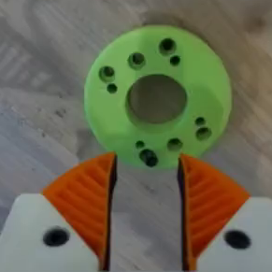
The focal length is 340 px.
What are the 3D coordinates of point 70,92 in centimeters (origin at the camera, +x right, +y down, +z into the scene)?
(-4.2, -2.8, 22.2)

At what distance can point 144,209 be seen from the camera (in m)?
0.26

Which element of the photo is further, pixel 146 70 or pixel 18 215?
pixel 146 70

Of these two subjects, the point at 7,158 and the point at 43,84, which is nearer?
the point at 43,84

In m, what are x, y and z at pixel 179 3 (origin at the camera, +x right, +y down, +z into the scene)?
(0.024, -0.075, 0.196)

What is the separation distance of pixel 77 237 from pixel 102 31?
0.13m

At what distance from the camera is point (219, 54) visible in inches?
8.15

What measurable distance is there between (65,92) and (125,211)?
10.1 cm

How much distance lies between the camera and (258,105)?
8.61 inches

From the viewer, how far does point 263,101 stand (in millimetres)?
218

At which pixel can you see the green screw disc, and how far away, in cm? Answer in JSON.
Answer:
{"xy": [157, 96], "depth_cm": 21.8}

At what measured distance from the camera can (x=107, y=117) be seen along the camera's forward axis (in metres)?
0.20

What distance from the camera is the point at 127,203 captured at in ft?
0.84

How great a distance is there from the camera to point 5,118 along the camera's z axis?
0.23 meters

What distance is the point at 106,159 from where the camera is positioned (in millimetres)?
166

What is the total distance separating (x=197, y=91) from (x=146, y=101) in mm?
37

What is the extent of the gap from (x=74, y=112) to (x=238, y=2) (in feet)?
0.40

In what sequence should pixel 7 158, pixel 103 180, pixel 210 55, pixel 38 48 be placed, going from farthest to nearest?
pixel 7 158
pixel 38 48
pixel 210 55
pixel 103 180
